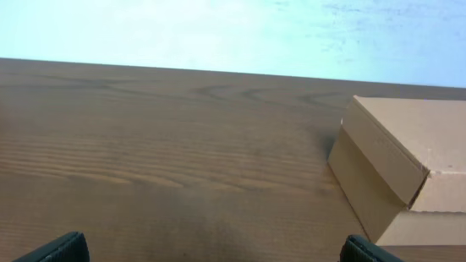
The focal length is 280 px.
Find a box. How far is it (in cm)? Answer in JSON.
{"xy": [405, 157], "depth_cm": 22.9}
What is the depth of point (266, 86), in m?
0.551
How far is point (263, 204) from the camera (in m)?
0.312
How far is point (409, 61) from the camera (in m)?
0.566
